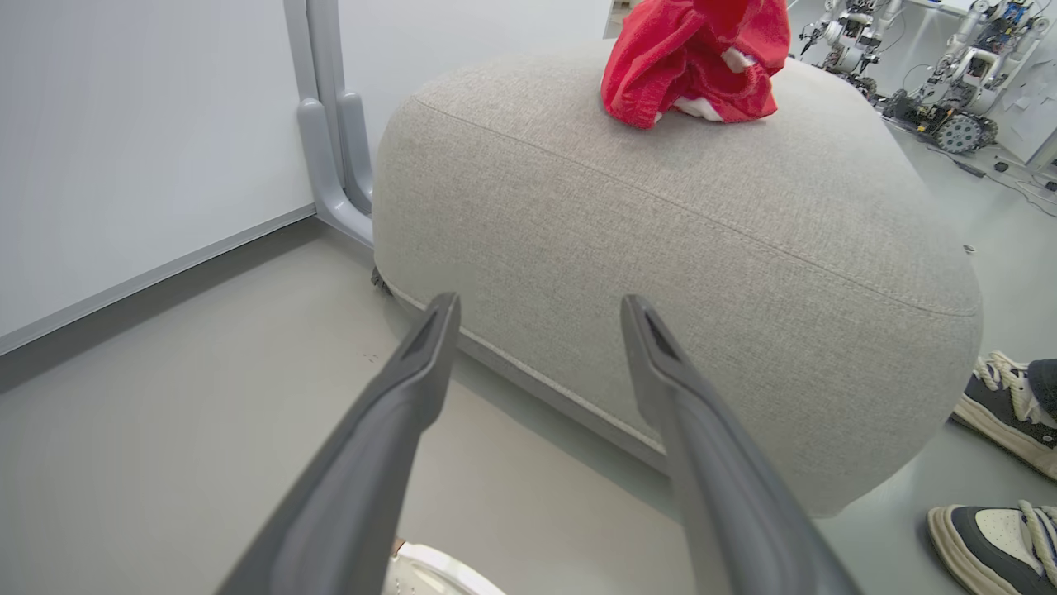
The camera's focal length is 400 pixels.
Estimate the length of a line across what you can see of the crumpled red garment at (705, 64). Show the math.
Physical size ≈ 15.8 cm
Edge pixels: (606, 64), (784, 64)
Apparent size = 784 - 606 = 178 px
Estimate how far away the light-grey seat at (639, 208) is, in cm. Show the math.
Physical size ≈ 49.9 cm
Edge pixels: (429, 84), (958, 398)
Apparent size = sqrt((958 - 429)^2 + (398 - 84)^2) = 615 px
Distance = focal length * physical size / apparent size = 400 * 49.9 / 615 = 32.5 cm
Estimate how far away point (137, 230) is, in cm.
44.6
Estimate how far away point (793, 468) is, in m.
0.313
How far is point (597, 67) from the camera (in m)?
0.432
